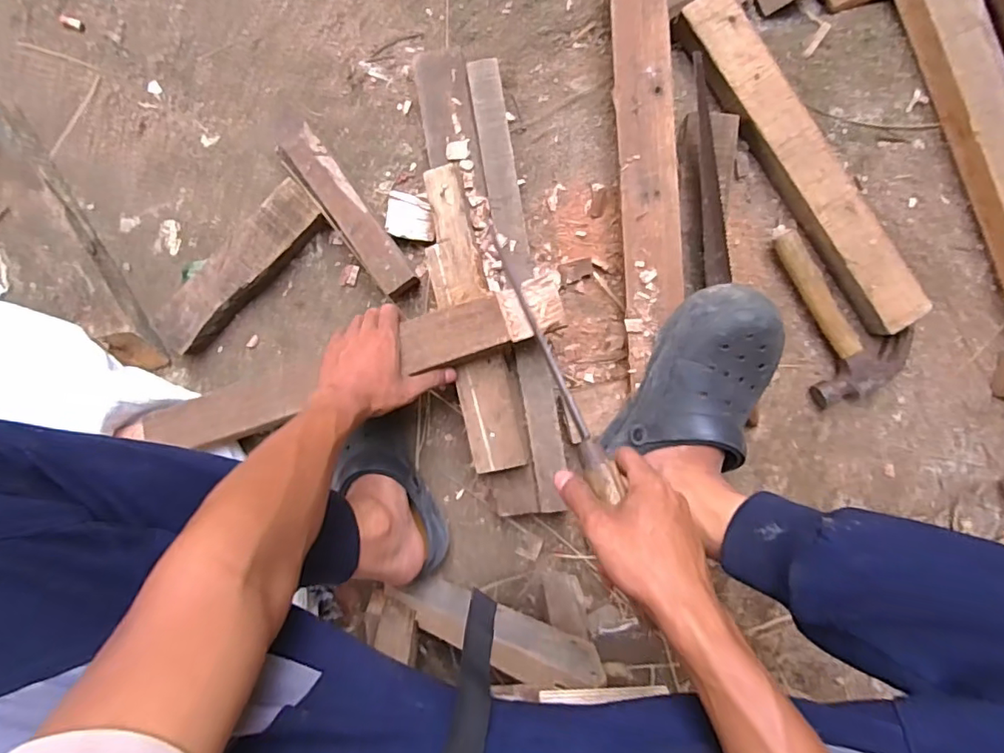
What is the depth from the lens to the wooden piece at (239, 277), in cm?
68.5
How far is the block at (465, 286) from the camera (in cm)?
63.1
